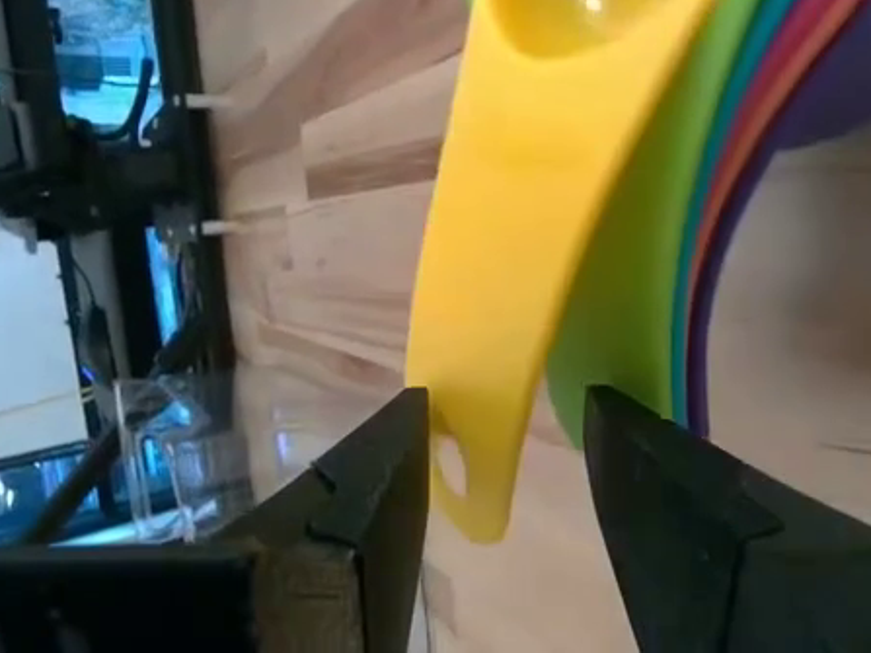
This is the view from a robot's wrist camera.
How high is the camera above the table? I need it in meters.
0.142 m
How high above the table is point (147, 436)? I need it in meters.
0.089 m
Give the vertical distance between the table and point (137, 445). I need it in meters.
0.096 m
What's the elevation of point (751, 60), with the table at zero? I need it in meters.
0.064 m
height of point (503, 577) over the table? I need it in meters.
0.000 m
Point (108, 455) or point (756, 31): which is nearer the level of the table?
point (756, 31)
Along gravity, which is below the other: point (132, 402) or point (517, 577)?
point (517, 577)
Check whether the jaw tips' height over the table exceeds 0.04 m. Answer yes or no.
yes
